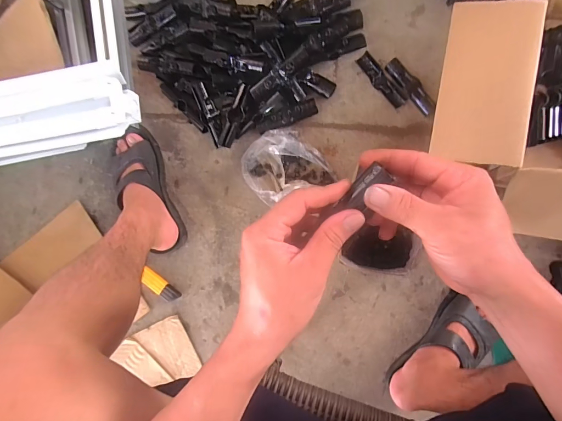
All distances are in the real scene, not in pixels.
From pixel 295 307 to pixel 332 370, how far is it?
0.496 m

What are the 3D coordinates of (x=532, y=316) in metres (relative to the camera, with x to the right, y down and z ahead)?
(0.184, 0.078, 0.236)

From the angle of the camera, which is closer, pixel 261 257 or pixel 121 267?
pixel 261 257

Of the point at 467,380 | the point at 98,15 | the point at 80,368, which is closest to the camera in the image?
the point at 80,368

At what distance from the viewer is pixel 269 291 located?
252mm

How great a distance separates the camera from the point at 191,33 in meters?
0.718

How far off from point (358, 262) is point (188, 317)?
1.255 ft

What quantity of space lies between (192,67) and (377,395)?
759mm

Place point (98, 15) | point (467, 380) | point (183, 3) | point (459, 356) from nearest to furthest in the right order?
point (467, 380) → point (459, 356) → point (98, 15) → point (183, 3)

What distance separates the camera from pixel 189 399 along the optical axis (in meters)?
0.260

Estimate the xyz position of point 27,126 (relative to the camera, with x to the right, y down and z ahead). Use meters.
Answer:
(-0.444, -0.147, 0.606)

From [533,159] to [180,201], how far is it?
0.685 m

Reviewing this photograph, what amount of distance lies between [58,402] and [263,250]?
0.714ft

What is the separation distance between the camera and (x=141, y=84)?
2.567ft

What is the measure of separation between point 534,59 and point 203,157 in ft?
2.046

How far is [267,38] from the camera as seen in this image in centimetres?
67.6

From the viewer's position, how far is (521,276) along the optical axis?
234mm

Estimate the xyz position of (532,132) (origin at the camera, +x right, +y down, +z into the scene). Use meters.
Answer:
(0.413, -0.127, 0.531)

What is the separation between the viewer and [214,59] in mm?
688

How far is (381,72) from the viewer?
0.679 m

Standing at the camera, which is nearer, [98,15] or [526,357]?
[526,357]

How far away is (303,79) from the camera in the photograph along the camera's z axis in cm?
69.1

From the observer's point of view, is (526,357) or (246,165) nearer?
(526,357)
